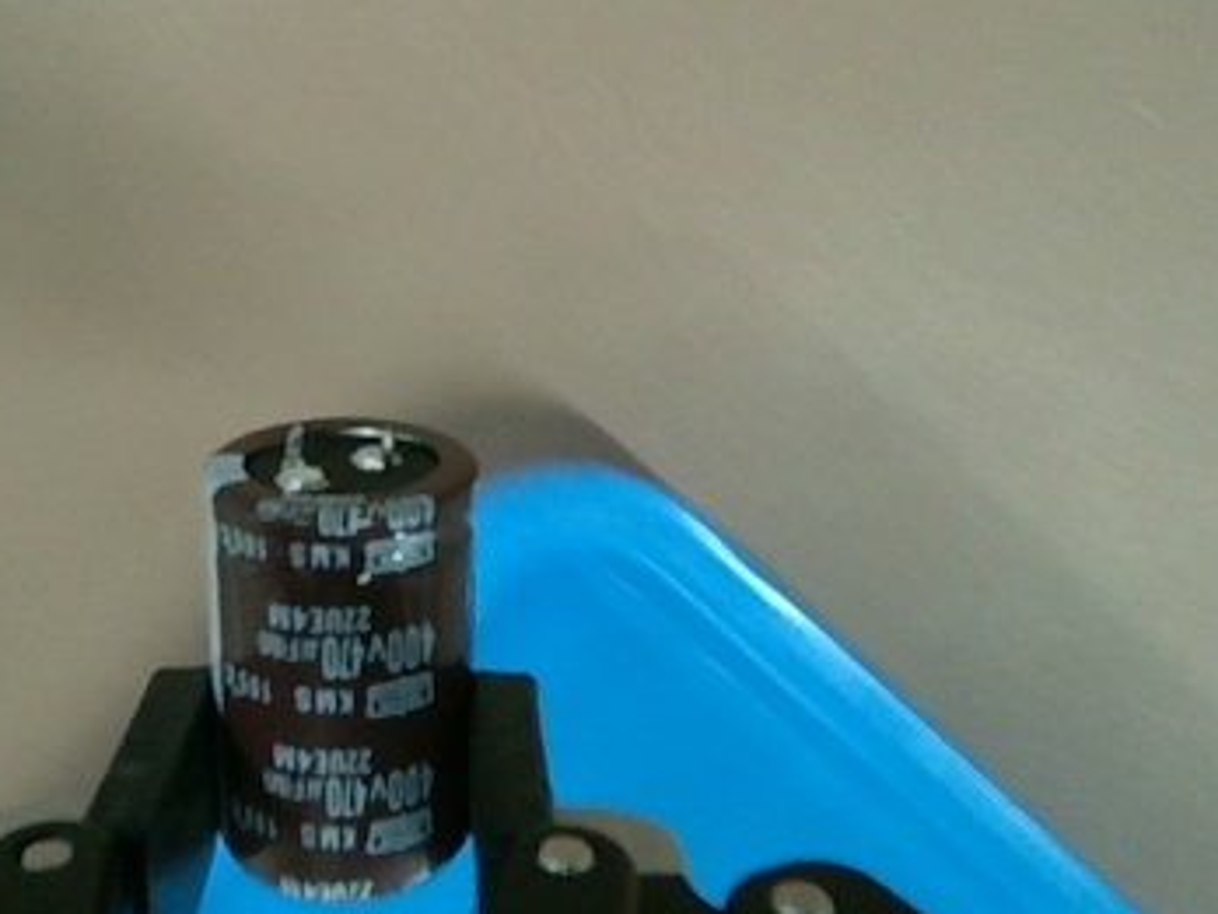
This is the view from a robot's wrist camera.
Need depth of the dark brown capacitor at pixel (337, 639) from the camera. -> It's about 6 in away.
How long do you think the dark brown capacitor at pixel (337, 639) is? -> Best guess, 2 in.
Exceeds 0.5 in in width: the dark brown capacitor at pixel (337, 639)? -> Yes.
